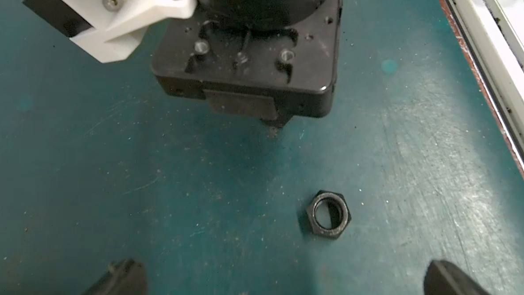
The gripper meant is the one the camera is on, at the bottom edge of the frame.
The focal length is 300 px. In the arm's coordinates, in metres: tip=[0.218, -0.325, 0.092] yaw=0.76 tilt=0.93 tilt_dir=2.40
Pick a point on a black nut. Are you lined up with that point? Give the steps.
Black nut: pixel (329, 215)
Going straight down, the gripper lands at: (299, 271)
Offset right in the image ~ 0.019 m
Offset up in the image ~ 0.029 m
Image right, in the arm's axes = (cos(yaw), sin(yaw)) = (cos(0.76), sin(0.76)) = (0.725, 0.689)
Image up, in the arm's axes = (-sin(yaw), cos(yaw)) = (-0.689, 0.725)
Move = offset right * image right + offset up * image up = 0.019 * (0.725, 0.689) + 0.029 * (-0.689, 0.725) = (-0.006, 0.034) m
New position = tip + move = (0.218, -0.325) + (-0.006, 0.034) = (0.212, -0.291) m
Length of the move = sqrt((-0.006)**2 + 0.034**2) = 0.035 m
Lined up (within 0.02 m)? 0.035 >= 0.02, so no
